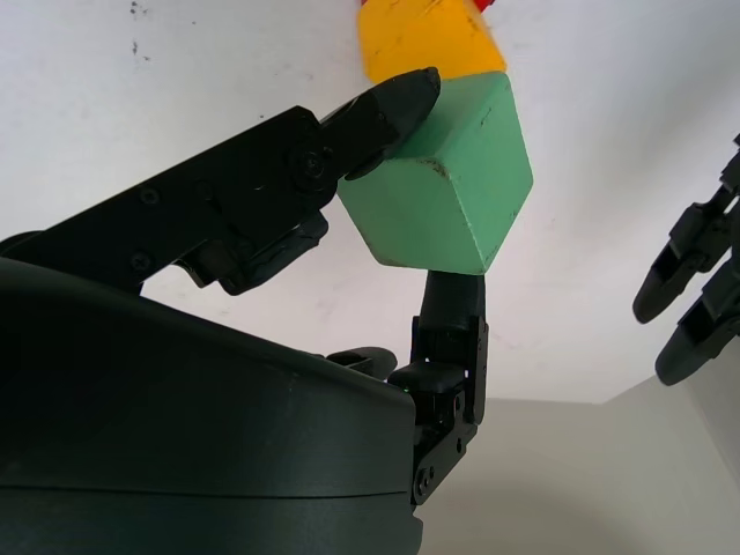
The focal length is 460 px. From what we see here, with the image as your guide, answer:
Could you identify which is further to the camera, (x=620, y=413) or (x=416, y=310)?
(x=620, y=413)

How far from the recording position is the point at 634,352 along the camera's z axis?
2.322 ft

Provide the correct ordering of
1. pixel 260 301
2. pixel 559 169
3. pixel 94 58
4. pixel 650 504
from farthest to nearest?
pixel 650 504
pixel 260 301
pixel 559 169
pixel 94 58

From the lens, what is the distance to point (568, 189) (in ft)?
1.340

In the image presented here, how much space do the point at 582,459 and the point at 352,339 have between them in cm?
54.1

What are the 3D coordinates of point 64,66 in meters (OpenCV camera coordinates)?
(-0.197, -0.133, 0.281)

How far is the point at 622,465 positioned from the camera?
85.5 cm

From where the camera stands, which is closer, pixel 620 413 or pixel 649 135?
pixel 649 135

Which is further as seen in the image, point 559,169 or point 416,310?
point 416,310

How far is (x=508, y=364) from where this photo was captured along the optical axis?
0.714m

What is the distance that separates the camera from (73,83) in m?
0.290

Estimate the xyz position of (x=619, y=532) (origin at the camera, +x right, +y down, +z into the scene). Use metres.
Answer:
(0.421, 0.446, 0.791)

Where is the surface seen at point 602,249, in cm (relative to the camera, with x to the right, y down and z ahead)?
(23.9, -3.2, 48.3)

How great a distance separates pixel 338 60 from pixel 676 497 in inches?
38.56

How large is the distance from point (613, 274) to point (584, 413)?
471mm

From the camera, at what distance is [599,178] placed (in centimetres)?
39.7

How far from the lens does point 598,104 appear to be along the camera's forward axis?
33.4 centimetres

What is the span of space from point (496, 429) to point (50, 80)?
2.584 feet

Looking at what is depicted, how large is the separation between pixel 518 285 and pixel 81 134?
44.6 cm

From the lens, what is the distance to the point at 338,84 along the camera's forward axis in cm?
30.9

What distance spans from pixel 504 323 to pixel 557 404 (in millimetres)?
376

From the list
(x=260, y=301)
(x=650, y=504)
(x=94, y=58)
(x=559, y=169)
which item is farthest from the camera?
(x=650, y=504)

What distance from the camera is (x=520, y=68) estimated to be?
310mm
